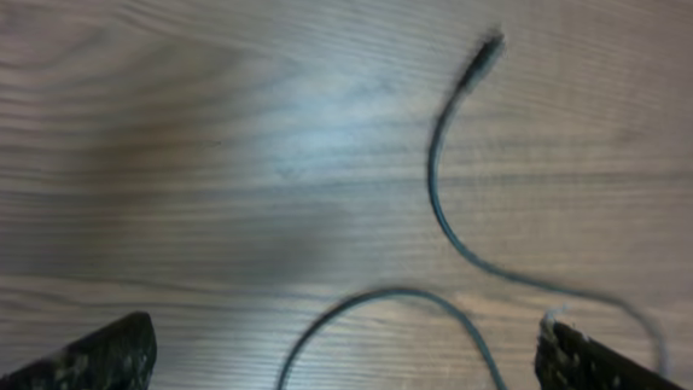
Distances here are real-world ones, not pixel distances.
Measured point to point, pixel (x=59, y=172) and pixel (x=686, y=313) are 424 millimeters apart.
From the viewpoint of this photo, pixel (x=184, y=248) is 203 millimeters away.
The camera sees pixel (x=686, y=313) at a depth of 295 millimeters.
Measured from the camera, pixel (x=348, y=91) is 212 millimeters away.
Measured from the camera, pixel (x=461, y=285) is 244 millimeters away.
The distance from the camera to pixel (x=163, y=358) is 208 millimeters.
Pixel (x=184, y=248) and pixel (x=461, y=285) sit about 164 millimeters from each other.
